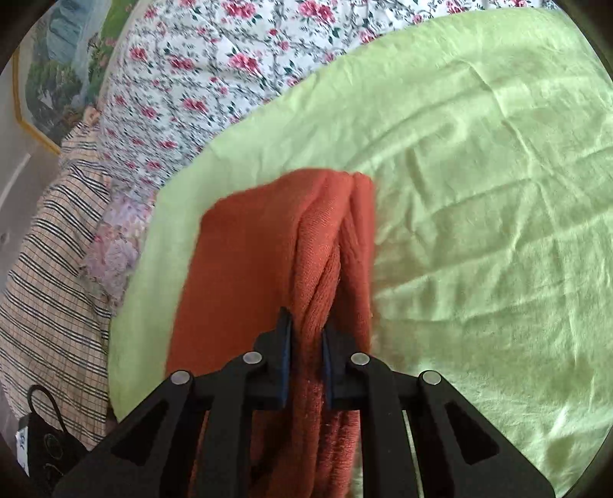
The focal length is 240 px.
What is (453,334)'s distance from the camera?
0.308ft

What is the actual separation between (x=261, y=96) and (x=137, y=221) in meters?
0.601

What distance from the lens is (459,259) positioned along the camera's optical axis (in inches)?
4.23

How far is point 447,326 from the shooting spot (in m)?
0.098

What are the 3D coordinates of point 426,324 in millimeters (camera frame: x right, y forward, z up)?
(63, 106, -37)

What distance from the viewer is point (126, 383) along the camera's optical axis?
14.22 inches

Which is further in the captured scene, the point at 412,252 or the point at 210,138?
the point at 210,138

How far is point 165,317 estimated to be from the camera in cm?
35.4

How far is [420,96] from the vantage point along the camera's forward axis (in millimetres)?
161

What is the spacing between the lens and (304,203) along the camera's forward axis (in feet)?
0.442

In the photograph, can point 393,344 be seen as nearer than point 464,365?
No

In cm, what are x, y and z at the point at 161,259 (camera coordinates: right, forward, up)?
(-32.6, 46.9, -1.3)

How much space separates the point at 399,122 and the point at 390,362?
18.5 cm

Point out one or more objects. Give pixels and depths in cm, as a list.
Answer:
- green sheet (478, 172): 11.3 cm

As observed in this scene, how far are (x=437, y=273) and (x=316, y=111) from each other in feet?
0.809

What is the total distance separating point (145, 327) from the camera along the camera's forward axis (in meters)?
0.401

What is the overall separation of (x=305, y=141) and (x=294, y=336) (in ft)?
0.759

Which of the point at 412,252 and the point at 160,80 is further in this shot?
the point at 160,80
